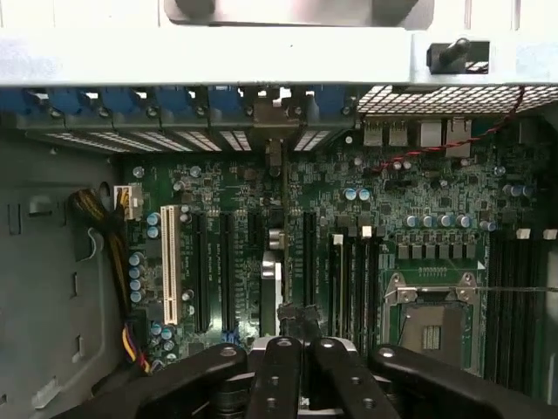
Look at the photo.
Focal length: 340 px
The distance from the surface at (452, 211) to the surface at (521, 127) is 7.2 centimetres.
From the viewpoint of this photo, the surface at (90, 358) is 21.5 centimetres away.
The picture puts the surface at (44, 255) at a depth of 17.3 centimetres.
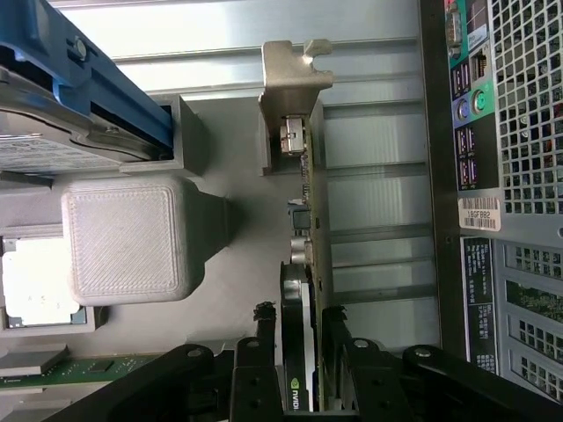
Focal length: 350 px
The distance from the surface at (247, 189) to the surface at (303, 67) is 12.6 centimetres.
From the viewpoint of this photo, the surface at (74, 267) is 7.5 centimetres away.
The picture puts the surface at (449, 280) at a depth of 20.9 centimetres.
